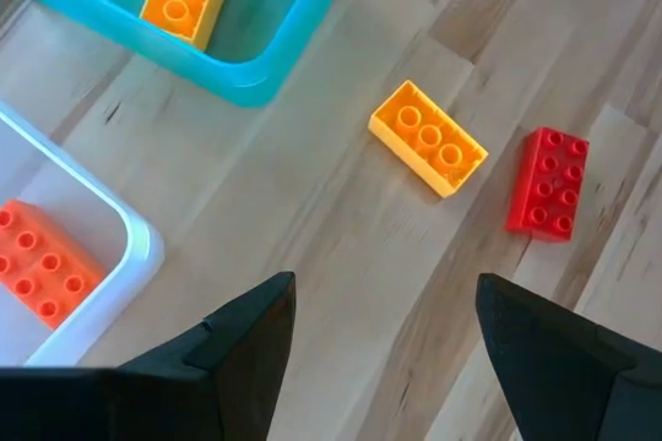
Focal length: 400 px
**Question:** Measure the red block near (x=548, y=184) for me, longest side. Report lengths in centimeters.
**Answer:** Best guess, 6.5 cm.

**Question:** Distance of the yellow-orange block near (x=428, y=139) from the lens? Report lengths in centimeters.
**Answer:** It's roughly 23.2 cm from the lens.

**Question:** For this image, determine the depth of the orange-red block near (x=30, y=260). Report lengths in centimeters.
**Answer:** The orange-red block near (x=30, y=260) sits about 19.6 cm away.

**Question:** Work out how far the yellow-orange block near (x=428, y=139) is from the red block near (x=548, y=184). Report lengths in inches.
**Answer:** That's roughly 3.0 in.

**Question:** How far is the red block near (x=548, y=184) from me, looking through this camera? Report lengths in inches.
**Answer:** The camera is 9.1 in from the red block near (x=548, y=184).

